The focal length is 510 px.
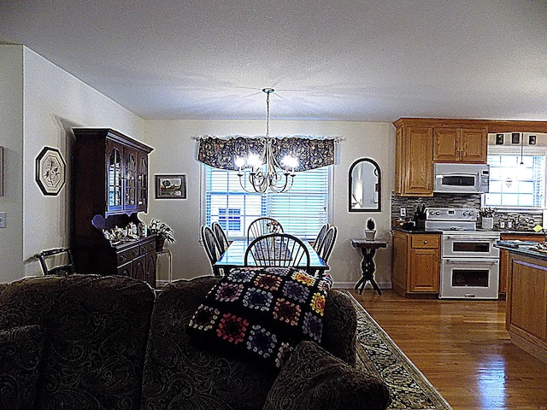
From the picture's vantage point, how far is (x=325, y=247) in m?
5.75

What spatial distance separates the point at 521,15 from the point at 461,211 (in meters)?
4.60

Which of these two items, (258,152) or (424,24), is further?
(258,152)

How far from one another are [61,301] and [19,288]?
22 centimetres

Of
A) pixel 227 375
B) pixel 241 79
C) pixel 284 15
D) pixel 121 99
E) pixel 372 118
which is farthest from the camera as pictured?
pixel 372 118

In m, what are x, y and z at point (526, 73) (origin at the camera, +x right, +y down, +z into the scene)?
(2.22, -1.16, 4.45)

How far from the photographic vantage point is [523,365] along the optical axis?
4117 mm

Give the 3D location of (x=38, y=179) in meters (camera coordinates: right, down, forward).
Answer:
(-1.89, -0.20, 4.08)

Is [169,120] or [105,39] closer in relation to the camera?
[105,39]

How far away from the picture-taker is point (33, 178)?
4.02 metres

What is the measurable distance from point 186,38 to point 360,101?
2.77m

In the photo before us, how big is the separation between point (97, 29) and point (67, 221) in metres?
1.98

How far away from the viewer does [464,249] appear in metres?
6.74

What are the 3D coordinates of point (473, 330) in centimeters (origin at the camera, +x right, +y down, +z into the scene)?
(205, 129, 521)

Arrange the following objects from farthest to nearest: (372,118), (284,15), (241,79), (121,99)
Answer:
(372,118), (121,99), (241,79), (284,15)

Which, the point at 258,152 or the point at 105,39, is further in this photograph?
the point at 258,152

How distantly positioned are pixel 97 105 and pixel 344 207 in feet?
12.3

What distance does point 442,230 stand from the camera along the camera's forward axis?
7.19 meters

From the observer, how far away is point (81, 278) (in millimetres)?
2238

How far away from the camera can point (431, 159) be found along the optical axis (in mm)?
7020

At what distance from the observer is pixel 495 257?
6.72 m

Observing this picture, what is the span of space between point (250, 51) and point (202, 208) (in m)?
3.82

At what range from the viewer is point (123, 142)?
5.27 meters
